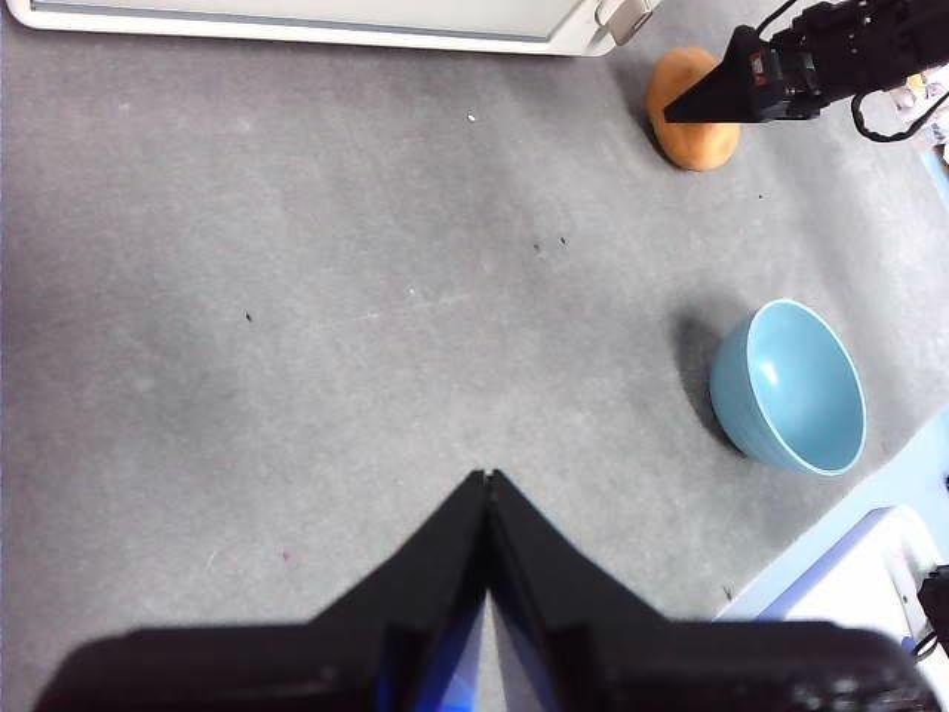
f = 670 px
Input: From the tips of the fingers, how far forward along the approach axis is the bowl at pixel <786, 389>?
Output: Roughly 0.360 metres
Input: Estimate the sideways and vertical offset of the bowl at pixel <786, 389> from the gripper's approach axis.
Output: 0.224 metres to the right, then 0.128 metres down
